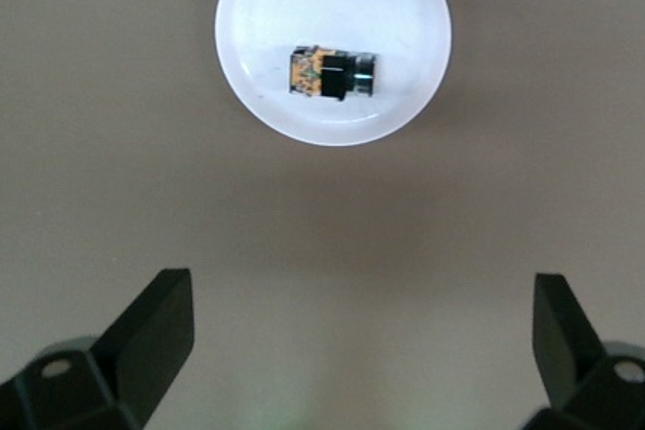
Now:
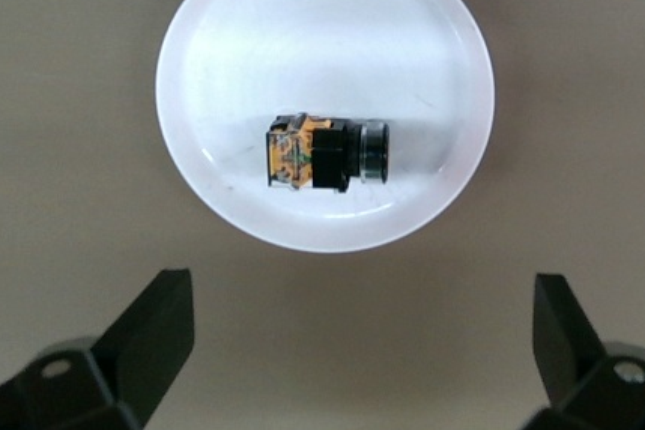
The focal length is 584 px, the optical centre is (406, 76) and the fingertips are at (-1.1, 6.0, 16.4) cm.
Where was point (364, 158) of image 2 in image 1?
[357, 78]
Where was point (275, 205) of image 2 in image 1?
[292, 111]
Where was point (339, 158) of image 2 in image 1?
[340, 76]
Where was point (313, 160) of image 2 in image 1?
[322, 76]
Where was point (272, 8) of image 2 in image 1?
out of view
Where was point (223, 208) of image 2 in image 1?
[255, 109]
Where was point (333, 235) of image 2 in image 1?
[331, 134]
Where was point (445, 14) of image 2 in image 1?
out of view
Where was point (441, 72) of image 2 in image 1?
[415, 23]
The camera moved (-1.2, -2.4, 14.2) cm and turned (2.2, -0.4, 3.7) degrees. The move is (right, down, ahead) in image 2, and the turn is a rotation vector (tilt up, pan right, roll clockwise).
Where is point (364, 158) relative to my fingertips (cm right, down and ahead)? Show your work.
Same point in image 1: (357, 78)
Lens distortion: small
With the camera's turn undone = (357, 78) rotated by (-2.2, 0.4, -3.7) degrees = (362, 103)
Parallax in y = 103 - 158 = -55 px
Pixels from centre = 103 - 76 = 27 px
Depth = (focal length * move down - pixels from centre * move ahead) / parallax = (584 * (-2.4) - 27 * 14.2) / (-55) = (-1401.6 - 383.4) / (-55) = -1785 / (-55) = 32.5 cm
Right of the camera = (x - centre x) * depth / focal length = (364 - 406) * 32.5 / 584 = -2.3 cm
Down from the camera = (y - centre y) * depth / focal length = (158 - 76) * 32.5 / 584 = 4.6 cm
From the fingertips = (right, down, depth) - fingertips = (-2.3, 4.6, 32.5) - (-1.1, 6.0, 16.4) = (-1.2, -1.4, 16.1) cm
Would closing now pinch that exact spot? no
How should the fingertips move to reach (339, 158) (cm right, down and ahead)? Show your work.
Same point in image 1: (340, 76)
Lens distortion: small
With the camera's turn undone = (340, 76) rotated by (-2.2, 0.4, -3.7) degrees = (345, 103)
Parallax in y = 103 - 158 = -55 px
Pixels from centre = 103 - 76 = 27 px
Depth = (focal length * move down - pixels from centre * move ahead) / parallax = (584 * (-2.4) - 27 * 14.2) / (-55) = (-1401.6 - 383.4) / (-55) = -1785 / (-55) = 32.5 cm
Right of the camera = (x - centre x) * depth / focal length = (339 - 406) * 32.5 / 584 = -3.7 cm
Down from the camera = (y - centre y) * depth / focal length = (158 - 76) * 32.5 / 584 = 4.6 cm
From the fingertips = (right, down, depth) - fingertips = (-3.7, 4.6, 32.5) - (-1.1, 6.0, 16.4) = (-2.6, -1.4, 16.1) cm
Would closing now pinch that exact spot? no
